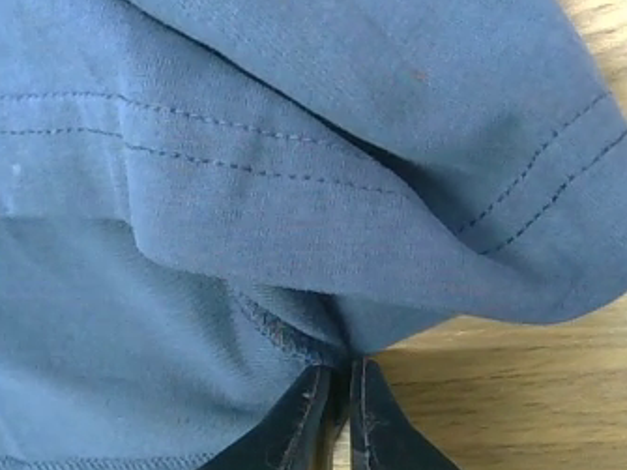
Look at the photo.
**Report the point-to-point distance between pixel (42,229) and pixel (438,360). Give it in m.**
~0.088 meters

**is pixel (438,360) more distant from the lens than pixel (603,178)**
Yes

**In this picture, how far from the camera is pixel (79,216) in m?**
~0.155 meters

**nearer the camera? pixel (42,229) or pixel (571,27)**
Pixel (571,27)

